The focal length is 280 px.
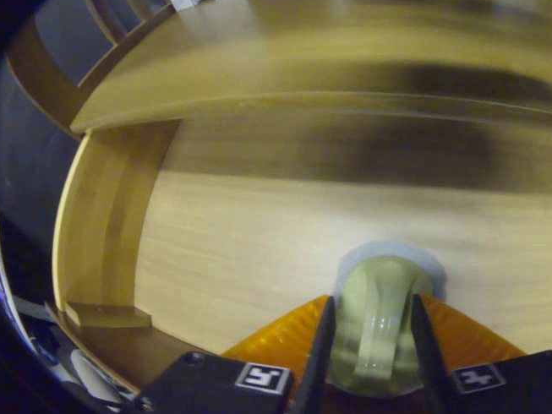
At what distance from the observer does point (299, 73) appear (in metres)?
0.114

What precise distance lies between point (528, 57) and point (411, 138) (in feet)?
0.411

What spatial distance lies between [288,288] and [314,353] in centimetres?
10.6

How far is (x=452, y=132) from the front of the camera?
0.607ft

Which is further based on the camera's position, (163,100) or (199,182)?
(199,182)

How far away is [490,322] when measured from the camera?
0.430 ft

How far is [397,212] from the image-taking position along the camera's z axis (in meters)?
0.184

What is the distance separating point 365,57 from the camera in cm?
10.6

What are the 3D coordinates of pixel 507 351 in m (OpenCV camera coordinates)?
(0.073, 0.061, 0.058)

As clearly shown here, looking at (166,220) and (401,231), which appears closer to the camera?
(401,231)

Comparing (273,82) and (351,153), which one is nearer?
(273,82)

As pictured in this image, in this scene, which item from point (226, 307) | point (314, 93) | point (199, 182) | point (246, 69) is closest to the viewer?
point (314, 93)

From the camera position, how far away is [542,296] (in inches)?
4.64

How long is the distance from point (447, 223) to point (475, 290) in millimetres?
60

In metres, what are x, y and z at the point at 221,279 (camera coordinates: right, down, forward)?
(-0.048, 0.065, 0.218)

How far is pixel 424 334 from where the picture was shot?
3.41 inches

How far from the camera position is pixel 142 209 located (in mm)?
274

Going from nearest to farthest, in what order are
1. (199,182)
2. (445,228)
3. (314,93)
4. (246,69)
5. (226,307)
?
1. (314,93)
2. (246,69)
3. (445,228)
4. (226,307)
5. (199,182)

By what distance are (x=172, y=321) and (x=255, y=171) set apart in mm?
175

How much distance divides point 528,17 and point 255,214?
0.278m

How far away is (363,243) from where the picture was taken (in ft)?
0.608

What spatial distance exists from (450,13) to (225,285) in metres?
0.273

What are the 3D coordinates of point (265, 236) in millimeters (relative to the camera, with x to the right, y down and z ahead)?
(-9, 26, 217)
